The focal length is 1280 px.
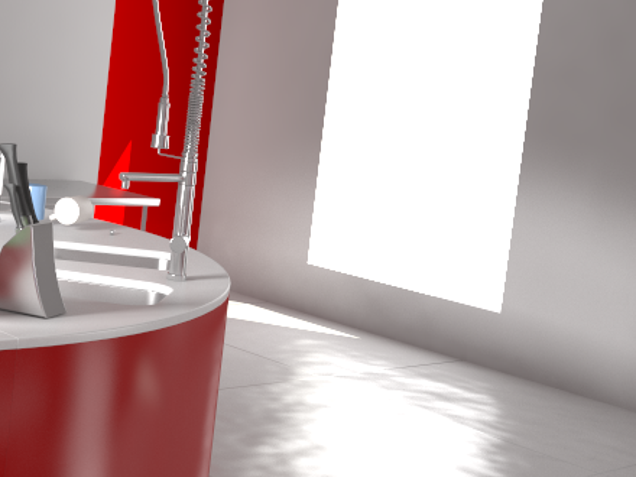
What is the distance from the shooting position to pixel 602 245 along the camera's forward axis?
6.37 m

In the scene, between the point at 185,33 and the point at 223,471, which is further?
the point at 185,33

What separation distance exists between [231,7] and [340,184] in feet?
4.52

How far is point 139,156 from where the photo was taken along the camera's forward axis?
312 inches

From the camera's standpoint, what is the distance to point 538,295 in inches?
261

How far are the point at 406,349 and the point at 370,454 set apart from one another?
212 cm

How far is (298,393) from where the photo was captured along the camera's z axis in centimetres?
577

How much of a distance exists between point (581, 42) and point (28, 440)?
4.67 metres

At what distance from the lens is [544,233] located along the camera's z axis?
6593mm

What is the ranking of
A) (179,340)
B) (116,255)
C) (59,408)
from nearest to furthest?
(59,408) → (179,340) → (116,255)

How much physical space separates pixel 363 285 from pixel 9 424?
5174 millimetres

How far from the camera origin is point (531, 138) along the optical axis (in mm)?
6638

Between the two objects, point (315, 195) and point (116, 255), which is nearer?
point (116, 255)

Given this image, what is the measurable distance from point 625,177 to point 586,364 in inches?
37.1

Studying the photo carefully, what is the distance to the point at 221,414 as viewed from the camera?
207 inches

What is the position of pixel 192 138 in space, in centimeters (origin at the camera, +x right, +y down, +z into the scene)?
(-30, -24, 307)

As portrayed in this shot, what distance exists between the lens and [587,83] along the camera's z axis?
21.0 ft

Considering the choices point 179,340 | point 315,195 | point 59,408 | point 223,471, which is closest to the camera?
point 59,408

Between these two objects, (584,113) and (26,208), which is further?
(584,113)

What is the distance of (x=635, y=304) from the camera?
6255 mm

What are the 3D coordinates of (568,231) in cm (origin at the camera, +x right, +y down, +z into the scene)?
(124, -3, 650)

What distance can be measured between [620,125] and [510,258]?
0.91m

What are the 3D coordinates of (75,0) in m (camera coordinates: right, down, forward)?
(-1.35, -1.32, 7.02)
